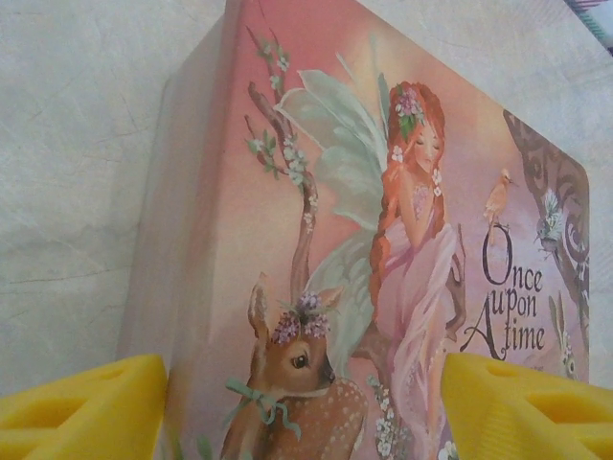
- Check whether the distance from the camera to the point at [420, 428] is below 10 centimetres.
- no
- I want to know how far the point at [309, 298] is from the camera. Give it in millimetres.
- approx. 101 millimetres
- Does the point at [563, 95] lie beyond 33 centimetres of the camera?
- yes
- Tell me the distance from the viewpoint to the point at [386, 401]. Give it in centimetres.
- approx. 11.7 centimetres
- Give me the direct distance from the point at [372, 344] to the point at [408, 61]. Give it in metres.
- approx. 0.098 metres
